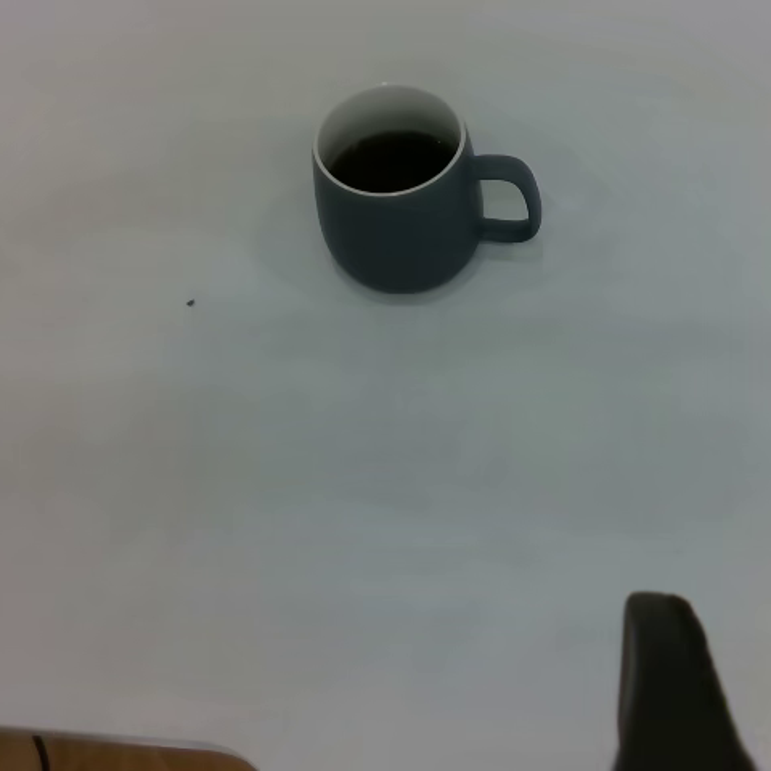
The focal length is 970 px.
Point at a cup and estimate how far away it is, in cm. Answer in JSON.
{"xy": [400, 208], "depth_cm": 52.1}
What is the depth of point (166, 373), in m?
0.560
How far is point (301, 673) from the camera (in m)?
0.475
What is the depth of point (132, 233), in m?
0.609
